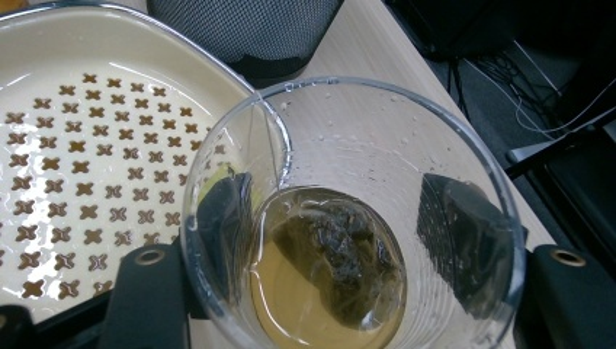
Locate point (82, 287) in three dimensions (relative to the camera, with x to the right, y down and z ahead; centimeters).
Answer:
(-8.7, 4.4, 12.1)

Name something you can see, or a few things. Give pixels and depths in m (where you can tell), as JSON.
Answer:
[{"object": "clear plastic cup", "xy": [406, 131]}, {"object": "dark tea bag", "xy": [337, 262]}, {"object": "cream strainer bowl", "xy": [87, 146], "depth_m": 0.147}]

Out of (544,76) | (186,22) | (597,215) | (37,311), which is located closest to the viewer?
(37,311)

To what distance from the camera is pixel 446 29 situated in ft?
5.16

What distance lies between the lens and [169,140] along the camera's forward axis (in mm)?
162

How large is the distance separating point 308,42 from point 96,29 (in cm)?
21.4

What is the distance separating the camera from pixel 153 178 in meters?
0.15

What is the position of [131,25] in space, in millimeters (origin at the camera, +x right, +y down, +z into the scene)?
(-90, -76, 160)

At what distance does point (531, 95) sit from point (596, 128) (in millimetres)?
1247

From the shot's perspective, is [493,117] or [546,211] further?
[493,117]

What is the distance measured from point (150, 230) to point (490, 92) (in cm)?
201.4

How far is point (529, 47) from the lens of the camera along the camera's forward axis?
194.3cm

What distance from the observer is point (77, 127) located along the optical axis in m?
0.15

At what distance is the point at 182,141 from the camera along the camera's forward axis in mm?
165

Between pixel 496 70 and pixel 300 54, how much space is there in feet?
6.56

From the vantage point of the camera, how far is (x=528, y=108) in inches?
71.77

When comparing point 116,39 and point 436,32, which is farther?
point 436,32

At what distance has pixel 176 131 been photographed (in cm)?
16.6
